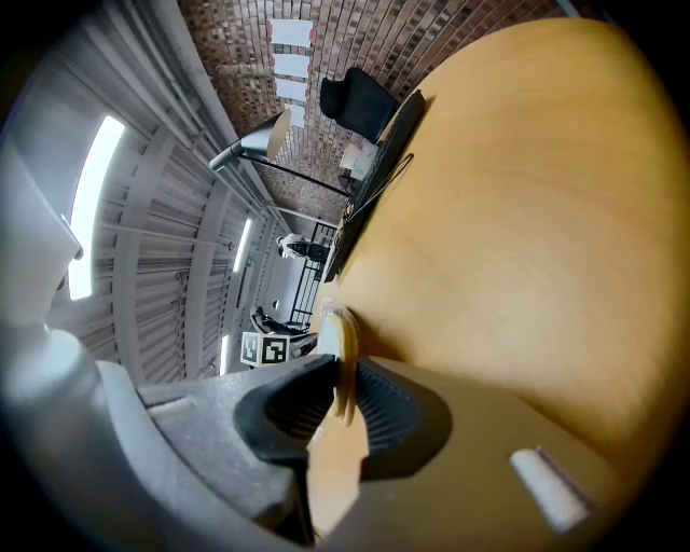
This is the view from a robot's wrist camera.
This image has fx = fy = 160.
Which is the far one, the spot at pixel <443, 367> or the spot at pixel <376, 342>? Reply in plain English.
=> Of the spot at pixel <443, 367> and the spot at pixel <376, 342>, the more remote from the camera is the spot at pixel <376, 342>.
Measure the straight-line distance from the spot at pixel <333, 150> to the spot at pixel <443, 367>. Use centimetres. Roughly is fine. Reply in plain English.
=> The real-world distance between the spot at pixel <333, 150> and the spot at pixel <443, 367> is approximately 236 centimeters.
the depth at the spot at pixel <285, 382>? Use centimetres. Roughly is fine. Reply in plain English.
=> The distance between the lens and the spot at pixel <285, 382> is 7 centimeters.
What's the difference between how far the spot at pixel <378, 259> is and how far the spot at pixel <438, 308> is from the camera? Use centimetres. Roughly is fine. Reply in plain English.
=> From the viewpoint, the spot at pixel <378, 259> is farther than the spot at pixel <438, 308> by approximately 11 centimeters.
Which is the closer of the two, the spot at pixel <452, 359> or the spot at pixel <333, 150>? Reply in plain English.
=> Of the two, the spot at pixel <452, 359> and the spot at pixel <333, 150>, the one nearest the camera is the spot at pixel <452, 359>.
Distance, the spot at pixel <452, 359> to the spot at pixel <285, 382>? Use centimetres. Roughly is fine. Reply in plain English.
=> The 3D distance between the spot at pixel <452, 359> and the spot at pixel <285, 382> comes to 9 centimeters.
